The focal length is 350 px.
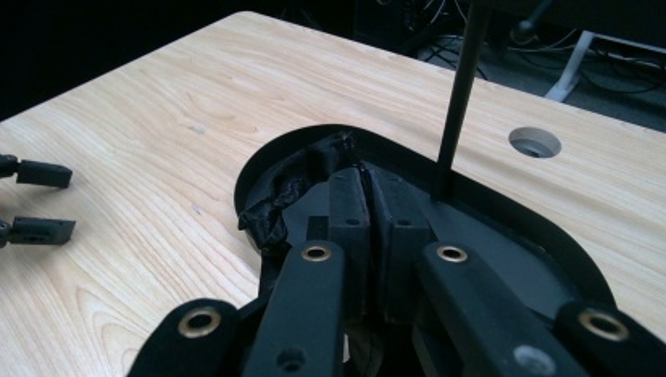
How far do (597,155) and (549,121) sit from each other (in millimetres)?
61

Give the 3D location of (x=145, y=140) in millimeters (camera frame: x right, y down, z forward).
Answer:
(-215, -55, 403)

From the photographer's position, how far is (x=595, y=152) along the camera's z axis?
13.42 inches

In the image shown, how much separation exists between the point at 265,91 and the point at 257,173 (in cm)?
16.6

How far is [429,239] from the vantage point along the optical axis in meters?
0.08

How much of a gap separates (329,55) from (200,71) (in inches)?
7.37

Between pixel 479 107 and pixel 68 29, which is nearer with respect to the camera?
pixel 479 107

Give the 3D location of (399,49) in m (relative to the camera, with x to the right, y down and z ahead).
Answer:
(0.307, -0.648, 1.618)

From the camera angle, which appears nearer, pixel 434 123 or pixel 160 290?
pixel 160 290

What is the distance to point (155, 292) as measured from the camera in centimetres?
27.2

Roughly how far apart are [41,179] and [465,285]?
1.369 ft

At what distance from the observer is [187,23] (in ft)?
3.69

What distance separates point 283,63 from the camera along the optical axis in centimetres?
50.1

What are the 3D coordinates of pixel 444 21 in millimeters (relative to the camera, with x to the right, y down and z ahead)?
(557, -835, 1737)

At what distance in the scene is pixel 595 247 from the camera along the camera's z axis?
0.27 meters

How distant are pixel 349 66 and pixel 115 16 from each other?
2.704 feet

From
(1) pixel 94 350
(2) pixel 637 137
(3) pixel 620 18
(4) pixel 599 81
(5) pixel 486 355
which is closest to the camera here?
(5) pixel 486 355

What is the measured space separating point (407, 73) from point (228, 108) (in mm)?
236

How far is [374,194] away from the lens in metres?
0.10

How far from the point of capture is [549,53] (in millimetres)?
1662

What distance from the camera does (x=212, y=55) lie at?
0.53 metres

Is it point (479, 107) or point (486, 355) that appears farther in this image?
point (479, 107)

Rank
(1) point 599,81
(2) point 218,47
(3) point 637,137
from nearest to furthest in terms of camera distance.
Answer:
(3) point 637,137 → (2) point 218,47 → (1) point 599,81
